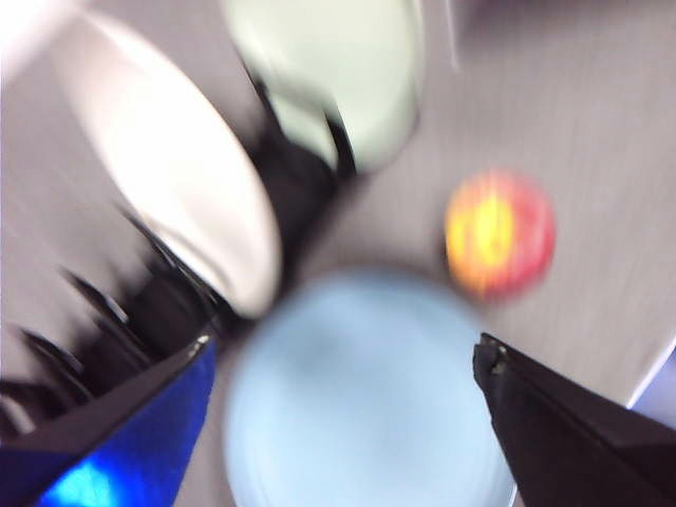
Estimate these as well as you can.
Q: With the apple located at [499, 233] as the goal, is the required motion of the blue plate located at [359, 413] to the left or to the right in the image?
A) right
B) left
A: A
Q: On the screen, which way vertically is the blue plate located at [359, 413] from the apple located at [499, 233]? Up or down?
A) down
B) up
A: A
